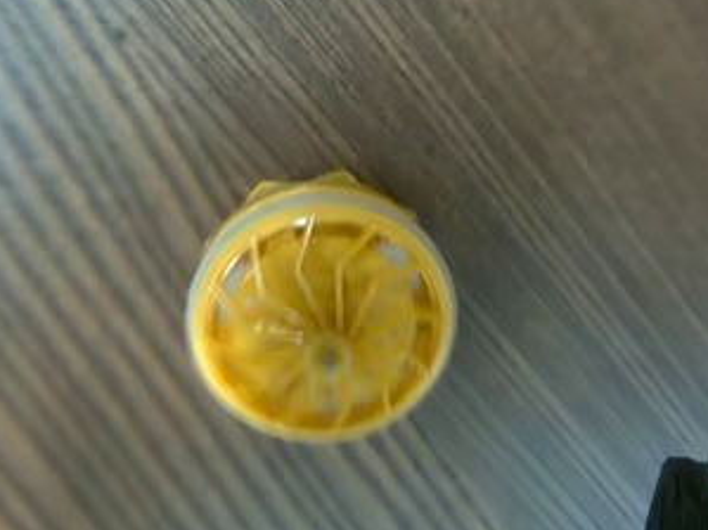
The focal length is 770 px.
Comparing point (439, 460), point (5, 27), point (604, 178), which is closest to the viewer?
point (5, 27)

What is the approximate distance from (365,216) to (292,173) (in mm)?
25

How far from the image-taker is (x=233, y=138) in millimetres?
154

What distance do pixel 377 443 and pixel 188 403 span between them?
0.04m

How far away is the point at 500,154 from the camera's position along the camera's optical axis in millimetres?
161

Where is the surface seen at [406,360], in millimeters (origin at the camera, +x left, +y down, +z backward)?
(-10, 18, -151)

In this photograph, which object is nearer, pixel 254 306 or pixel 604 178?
pixel 254 306

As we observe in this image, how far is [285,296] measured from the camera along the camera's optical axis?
0.470ft

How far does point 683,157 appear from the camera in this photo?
165 mm

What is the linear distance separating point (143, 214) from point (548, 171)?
8.5 centimetres

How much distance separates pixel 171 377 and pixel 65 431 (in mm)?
29

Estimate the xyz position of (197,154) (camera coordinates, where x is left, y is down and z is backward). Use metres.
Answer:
(0.032, -0.023, -0.155)

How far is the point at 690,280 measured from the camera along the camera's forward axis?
0.17 metres

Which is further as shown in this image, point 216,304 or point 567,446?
point 567,446

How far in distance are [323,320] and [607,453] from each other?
0.09 meters

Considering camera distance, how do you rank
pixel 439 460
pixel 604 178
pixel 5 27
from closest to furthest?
1. pixel 5 27
2. pixel 604 178
3. pixel 439 460

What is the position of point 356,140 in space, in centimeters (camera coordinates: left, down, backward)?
(0.0, -2.5, -15.7)

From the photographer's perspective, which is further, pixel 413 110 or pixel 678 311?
pixel 678 311

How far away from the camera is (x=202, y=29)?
14.6 cm

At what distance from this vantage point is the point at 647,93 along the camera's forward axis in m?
0.16

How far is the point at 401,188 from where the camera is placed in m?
0.16

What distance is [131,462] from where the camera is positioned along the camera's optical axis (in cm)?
17.8

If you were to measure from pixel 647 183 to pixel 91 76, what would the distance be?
0.383 feet
